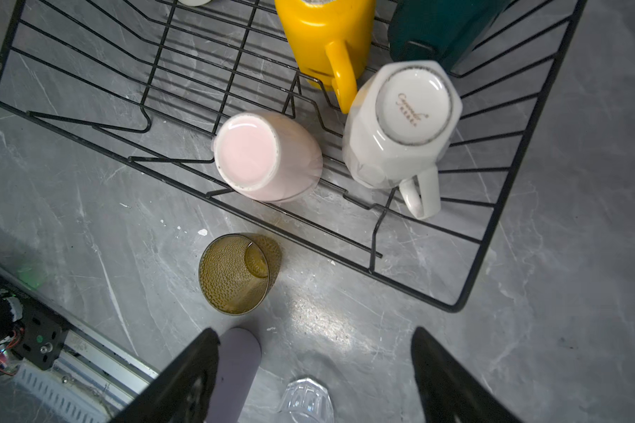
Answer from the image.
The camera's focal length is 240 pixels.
Input: Identify which of the white mug at <405, 110> and the yellow mug at <328, 28> is farther from the gripper's fingertips.
Options: the yellow mug | the white mug
Output: the yellow mug
Input: In the camera image, which side of the hand is the pale pink rounded mug at <266, 152> on: right or left?
Options: right | left
Output: left
Input: For the yellow mug at <328, 28> to reach the pale pink rounded mug at <266, 152>, which vertical direction in the image does it need to move?
Options: down | up
Output: down
Input: gripper goes 8 inches forward, fingertips short of the pale pink rounded mug at <266, 152>?
Options: No | Yes
Output: No
